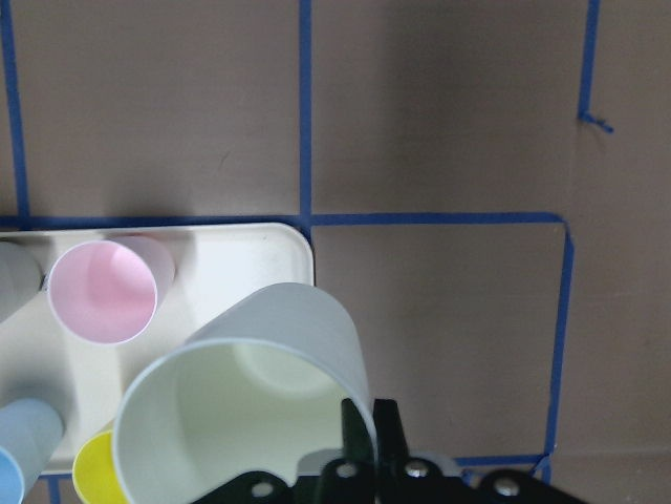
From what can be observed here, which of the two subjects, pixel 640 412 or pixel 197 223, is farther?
pixel 640 412

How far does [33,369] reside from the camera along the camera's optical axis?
41.0 centimetres

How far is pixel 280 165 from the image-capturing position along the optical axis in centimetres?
42.1

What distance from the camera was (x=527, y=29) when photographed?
433mm

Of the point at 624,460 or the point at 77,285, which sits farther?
the point at 624,460

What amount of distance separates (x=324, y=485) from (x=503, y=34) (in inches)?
17.05

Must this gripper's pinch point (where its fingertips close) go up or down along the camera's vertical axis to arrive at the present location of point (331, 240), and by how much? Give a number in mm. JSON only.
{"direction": "up", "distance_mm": 69}

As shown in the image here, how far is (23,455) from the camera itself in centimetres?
36.6

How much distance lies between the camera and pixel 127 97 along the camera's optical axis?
15.67 inches

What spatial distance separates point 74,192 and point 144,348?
0.143 metres

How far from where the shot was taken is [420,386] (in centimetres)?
46.2

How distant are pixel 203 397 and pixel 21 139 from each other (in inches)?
12.72

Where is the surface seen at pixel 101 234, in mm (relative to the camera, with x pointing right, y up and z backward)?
(-199, 16, -408)

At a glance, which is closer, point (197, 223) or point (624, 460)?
point (197, 223)

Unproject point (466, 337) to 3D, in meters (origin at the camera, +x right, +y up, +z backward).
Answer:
(0.121, -0.079, -0.462)

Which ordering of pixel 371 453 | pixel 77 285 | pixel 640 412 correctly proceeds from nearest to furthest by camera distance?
1. pixel 371 453
2. pixel 77 285
3. pixel 640 412

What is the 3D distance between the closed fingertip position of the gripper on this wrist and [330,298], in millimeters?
60

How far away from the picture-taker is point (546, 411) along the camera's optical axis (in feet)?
1.582

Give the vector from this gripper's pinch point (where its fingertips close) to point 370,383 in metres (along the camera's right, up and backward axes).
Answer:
(0.018, -0.064, -0.295)

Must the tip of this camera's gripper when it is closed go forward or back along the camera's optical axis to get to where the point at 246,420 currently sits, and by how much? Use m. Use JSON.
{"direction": "forward", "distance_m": 0.037}

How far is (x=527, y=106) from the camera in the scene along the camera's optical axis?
0.442 meters

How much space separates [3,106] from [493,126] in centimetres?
41.1

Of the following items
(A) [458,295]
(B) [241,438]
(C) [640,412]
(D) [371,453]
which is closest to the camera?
(D) [371,453]

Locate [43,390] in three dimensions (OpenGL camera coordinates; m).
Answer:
(-0.252, -0.116, -0.414)

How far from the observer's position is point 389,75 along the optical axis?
423 millimetres

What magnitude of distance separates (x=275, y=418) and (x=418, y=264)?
0.887 feet

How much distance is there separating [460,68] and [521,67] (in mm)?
57
